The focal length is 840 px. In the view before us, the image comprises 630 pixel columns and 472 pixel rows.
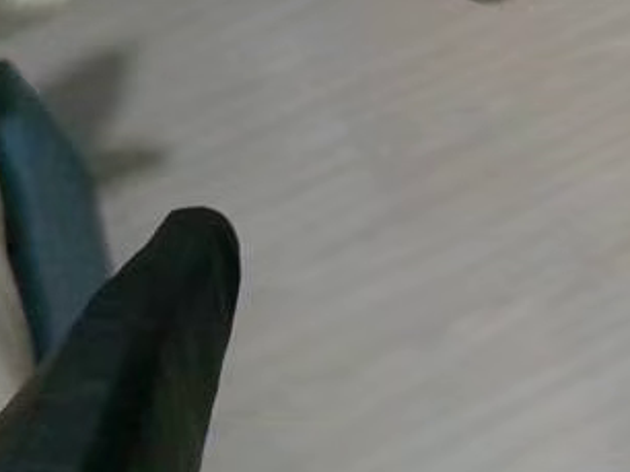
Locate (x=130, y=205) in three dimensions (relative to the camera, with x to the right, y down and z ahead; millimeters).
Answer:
(-205, -37, 984)

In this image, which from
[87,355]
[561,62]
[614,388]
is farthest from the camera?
[561,62]

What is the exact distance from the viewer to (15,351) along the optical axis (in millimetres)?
595

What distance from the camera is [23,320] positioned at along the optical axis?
64.5 centimetres

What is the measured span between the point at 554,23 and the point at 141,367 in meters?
0.969

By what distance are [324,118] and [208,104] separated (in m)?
0.150

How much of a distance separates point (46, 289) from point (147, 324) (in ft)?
2.191

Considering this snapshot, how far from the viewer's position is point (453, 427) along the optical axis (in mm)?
780

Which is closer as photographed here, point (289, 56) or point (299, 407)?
point (299, 407)

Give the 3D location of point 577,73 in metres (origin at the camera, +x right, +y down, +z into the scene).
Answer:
(0.294, -0.182, 0.919)

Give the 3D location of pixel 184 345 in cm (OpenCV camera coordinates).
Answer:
(-1.2, 1.0, 8.5)

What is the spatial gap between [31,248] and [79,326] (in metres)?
0.685

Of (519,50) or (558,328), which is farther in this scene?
(519,50)

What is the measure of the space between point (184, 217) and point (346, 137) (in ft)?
2.832

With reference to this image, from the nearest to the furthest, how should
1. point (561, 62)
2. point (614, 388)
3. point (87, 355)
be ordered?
point (87, 355)
point (614, 388)
point (561, 62)

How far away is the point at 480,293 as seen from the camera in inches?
32.74

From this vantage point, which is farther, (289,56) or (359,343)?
(289,56)

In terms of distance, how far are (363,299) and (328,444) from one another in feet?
0.464

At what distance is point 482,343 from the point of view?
0.809 metres

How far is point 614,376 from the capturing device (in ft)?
2.498

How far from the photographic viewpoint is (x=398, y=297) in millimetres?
852

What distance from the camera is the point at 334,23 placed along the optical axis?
1048 mm

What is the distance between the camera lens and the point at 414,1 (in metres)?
1.034
